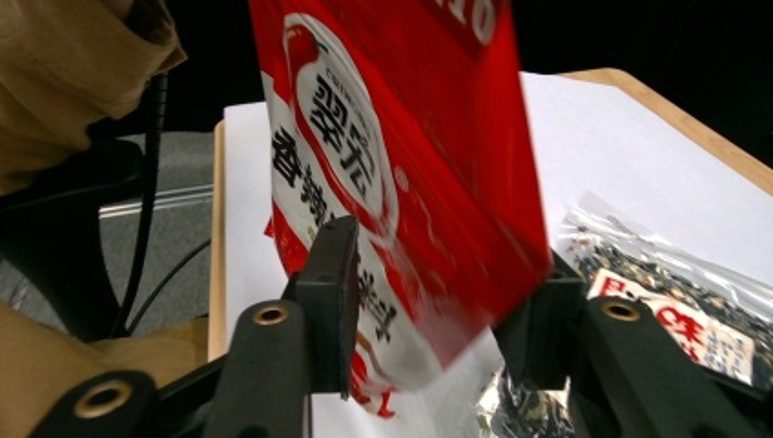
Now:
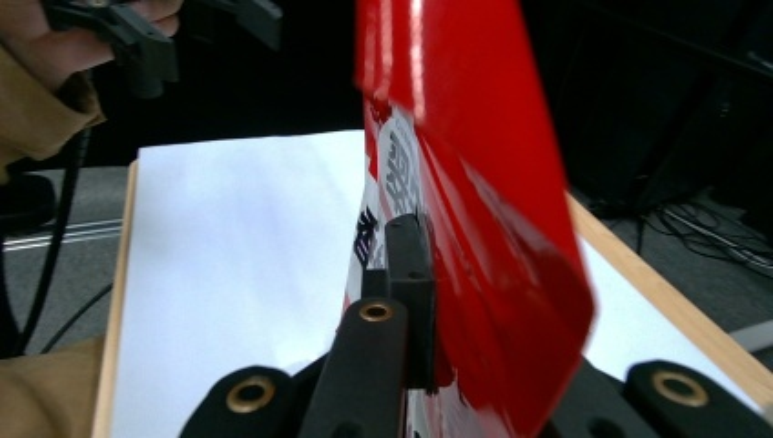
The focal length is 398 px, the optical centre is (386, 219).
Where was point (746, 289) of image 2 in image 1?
out of view
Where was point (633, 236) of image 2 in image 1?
hidden
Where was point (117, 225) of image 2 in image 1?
[198, 192]
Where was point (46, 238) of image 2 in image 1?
[136, 205]
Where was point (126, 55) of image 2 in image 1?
moved
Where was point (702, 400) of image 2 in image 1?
on the gripper
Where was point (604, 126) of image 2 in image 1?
[732, 70]
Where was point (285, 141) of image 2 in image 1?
hidden
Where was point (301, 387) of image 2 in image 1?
on the gripper
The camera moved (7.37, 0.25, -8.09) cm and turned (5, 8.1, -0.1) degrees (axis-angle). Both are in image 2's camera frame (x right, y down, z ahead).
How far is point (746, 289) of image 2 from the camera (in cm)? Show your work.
Same point in image 1: out of view, so can't triangulate
Estimated depth ~ 143.7 cm
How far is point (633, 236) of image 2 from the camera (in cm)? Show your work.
Same point in image 1: hidden, so can't triangulate
Estimated depth ~ 158.7 cm
